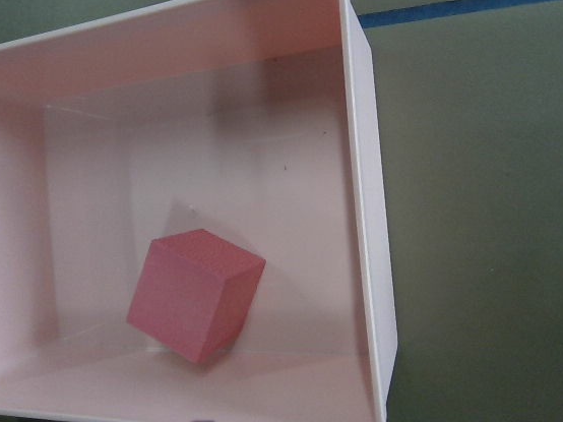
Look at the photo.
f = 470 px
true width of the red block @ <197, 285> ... 82 mm
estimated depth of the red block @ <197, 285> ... 306 mm
